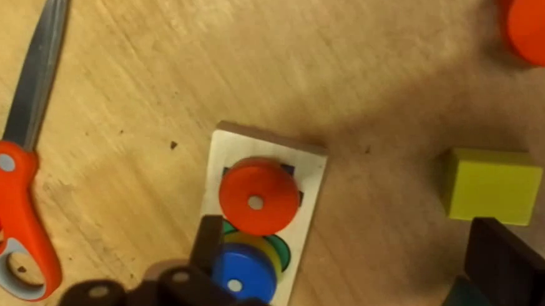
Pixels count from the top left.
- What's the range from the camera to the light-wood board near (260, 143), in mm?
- It's about 209 millimeters away.
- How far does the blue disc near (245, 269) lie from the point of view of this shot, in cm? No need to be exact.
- The camera is 21 centimeters from the blue disc near (245, 269).
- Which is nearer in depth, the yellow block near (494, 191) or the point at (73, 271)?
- The yellow block near (494, 191), by the look of it.
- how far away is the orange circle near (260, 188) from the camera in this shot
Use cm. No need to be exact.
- Approximately 20 centimeters.
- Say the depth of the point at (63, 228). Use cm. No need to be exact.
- Roughly 26 centimeters.
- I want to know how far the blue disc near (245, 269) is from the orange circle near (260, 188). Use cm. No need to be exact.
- About 4 centimeters apart.
